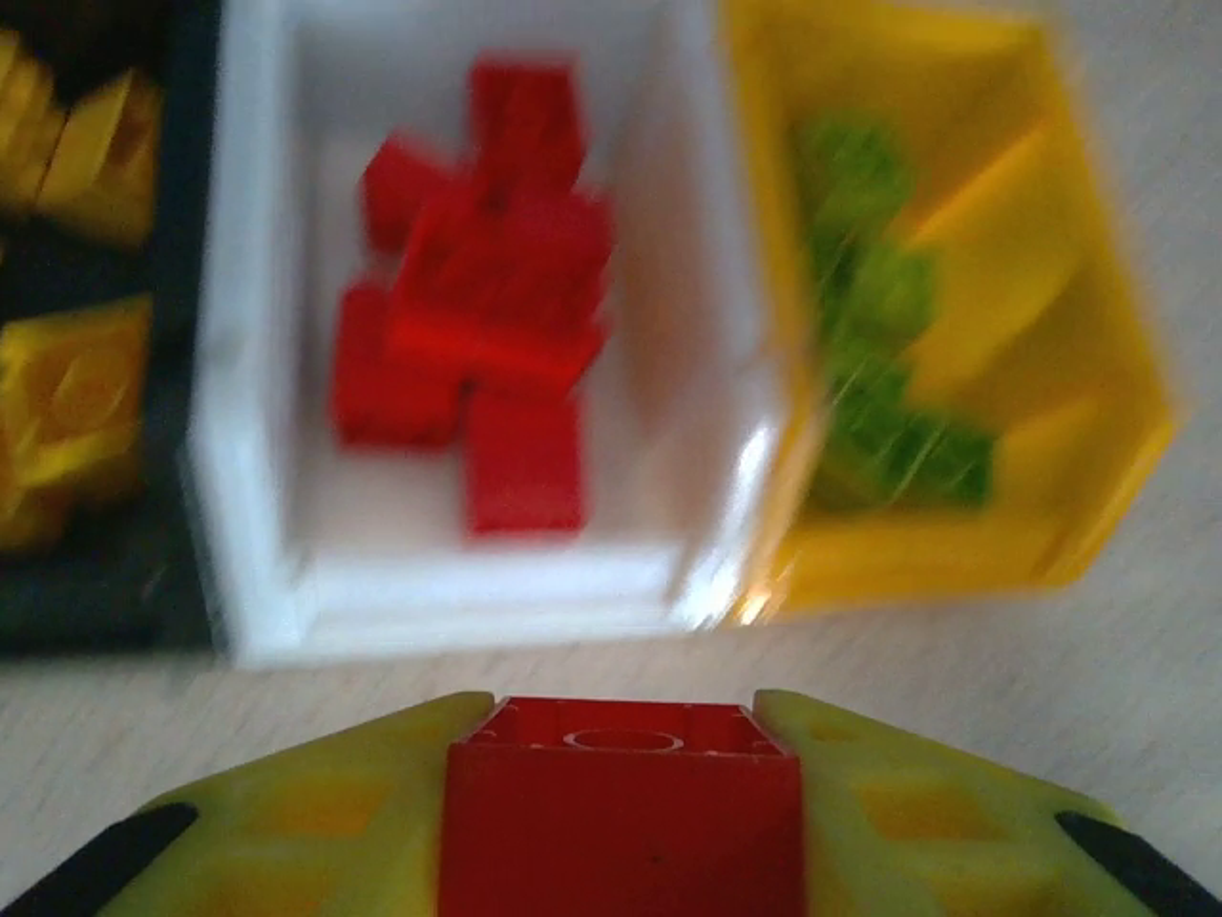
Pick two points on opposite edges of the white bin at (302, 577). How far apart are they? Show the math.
Actual span ≈ 11.9 cm
Opposite edges: (201, 332), (764, 332)
Apparent span = 764 - 201 = 563 px
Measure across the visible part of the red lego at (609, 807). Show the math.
Actual span ≈ 3.1 cm
Opposite edges: (445, 807), (800, 807)
Apparent span = 800 - 445 = 355 px
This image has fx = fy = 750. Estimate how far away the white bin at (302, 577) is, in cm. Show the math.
Depth = focal length · actual span / apparent span = 750 · 11.9 / 563 = 15.9 cm
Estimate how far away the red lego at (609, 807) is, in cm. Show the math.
Depth = focal length · actual span / apparent span = 750 · 3.1 / 355 = 6.5 cm
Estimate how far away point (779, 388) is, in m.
0.17
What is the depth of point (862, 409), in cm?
22.4
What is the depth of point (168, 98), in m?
0.15
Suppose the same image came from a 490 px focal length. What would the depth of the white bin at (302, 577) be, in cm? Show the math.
Depth = focal length · actual span / apparent span = 490 · 11.9 / 563 = 10.4 cm
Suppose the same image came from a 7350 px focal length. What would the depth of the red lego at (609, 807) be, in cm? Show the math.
Depth = focal length · actual span / apparent span = 7350 · 3.1 / 355 = 64.2 cm
